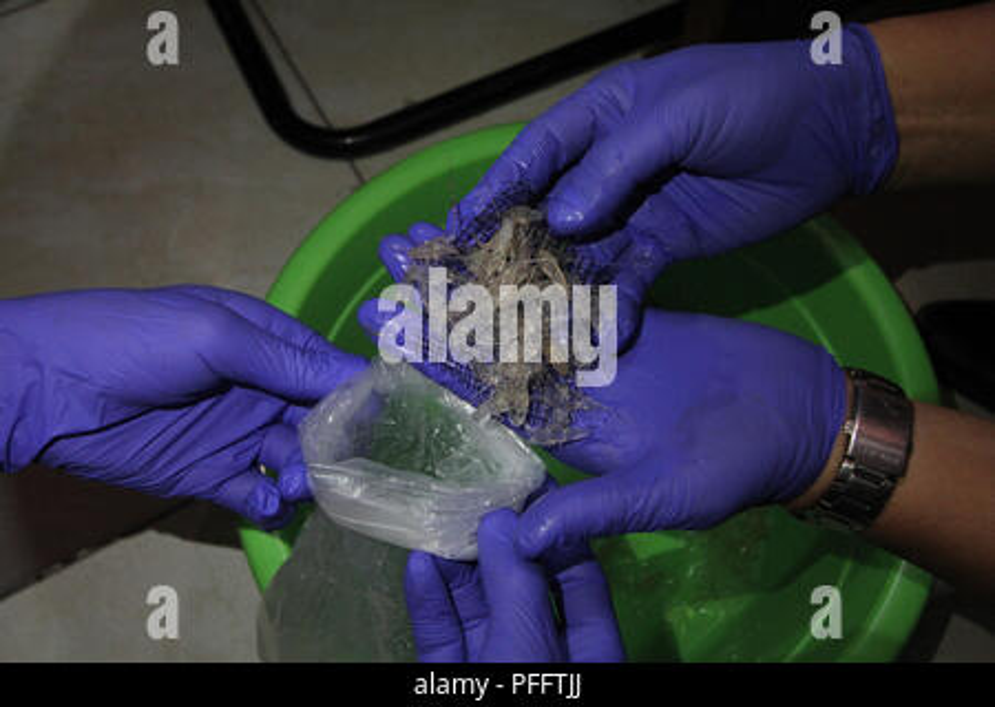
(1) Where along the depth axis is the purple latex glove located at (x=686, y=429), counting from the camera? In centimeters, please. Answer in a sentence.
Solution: From where the picture was taken, the purple latex glove located at (x=686, y=429) is about 38 cm away.
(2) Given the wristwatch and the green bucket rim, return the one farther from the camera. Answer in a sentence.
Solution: Depth comparison of the wristwatch and the green bucket rim: the farther is the green bucket rim.
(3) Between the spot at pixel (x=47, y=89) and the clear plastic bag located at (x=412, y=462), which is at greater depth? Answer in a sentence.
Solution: Measured from the camera, the farther of the spot at pixel (x=47, y=89) and the clear plastic bag located at (x=412, y=462) is the spot at pixel (x=47, y=89).
